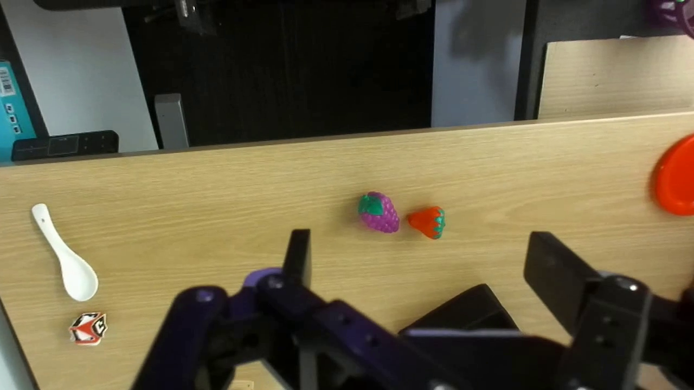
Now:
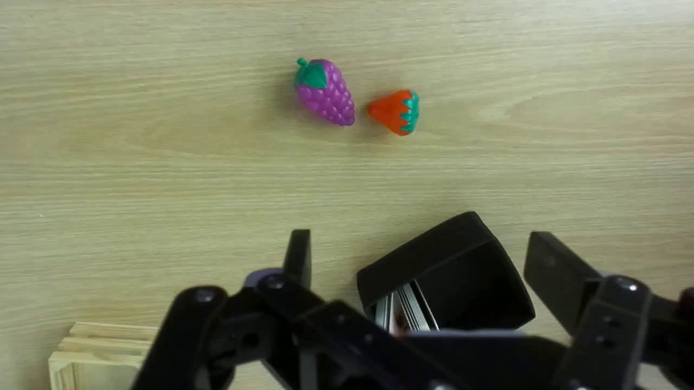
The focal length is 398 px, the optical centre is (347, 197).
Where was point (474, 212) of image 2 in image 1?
[485, 284]
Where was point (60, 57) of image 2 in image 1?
[195, 197]
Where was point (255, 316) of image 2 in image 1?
on the gripper
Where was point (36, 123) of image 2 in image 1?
[172, 241]
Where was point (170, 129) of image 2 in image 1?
[266, 239]
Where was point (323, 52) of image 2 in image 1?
[376, 183]
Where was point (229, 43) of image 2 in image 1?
[311, 181]
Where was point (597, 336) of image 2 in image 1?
on the gripper
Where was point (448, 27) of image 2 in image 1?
[462, 163]
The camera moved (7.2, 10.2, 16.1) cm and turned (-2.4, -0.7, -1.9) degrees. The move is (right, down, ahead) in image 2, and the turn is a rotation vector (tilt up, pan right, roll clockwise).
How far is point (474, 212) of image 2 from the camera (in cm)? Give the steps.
Match in image 1: (485, 284)
Lens distortion: small
Without the rotation = (485, 284) rotated by (2.4, 0.7, 1.9) degrees = (487, 272)
Disparity in y = 272 - 212 = 60 px
Pixels from centre = 272 - 197 = 75 px
Depth = (focal length · move down - pixels from centre · move ahead) / disparity = (398 · 10.2 - 75 · 16.1) / 60 = (4059.6 - 1207.5) / 60 = 2852.1 / 60 = 47.5 cm
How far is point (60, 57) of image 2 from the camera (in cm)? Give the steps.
Match in image 1: (195, 197)
Lens distortion: small
Without the rotation = (195, 197) rotated by (2.4, 0.7, 1.9) degrees = (201, 175)
Disparity in x = 201 - 60 = 141 px
Pixels from centre = 201 - 347 = -146 px
Depth = (focal length · move right - pixels from centre · move ahead) / disparity = (398 · 7.2 - (-146) · 16.1) / 141 = (2865.6 - (-2350.6)) / 141 = 5216.2 / 141 = 37.0 cm
